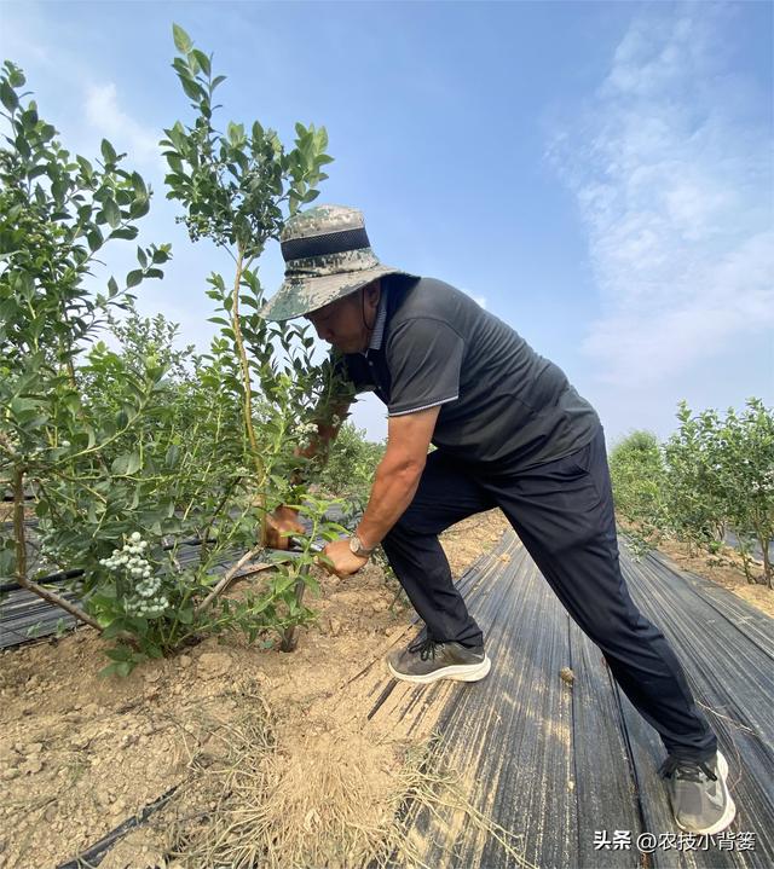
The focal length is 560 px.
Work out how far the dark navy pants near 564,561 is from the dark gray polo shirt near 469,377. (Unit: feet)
1.5 ft.
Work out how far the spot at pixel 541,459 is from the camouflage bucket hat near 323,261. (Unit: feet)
2.2 ft.
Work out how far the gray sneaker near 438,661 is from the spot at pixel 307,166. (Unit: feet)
4.1 ft.
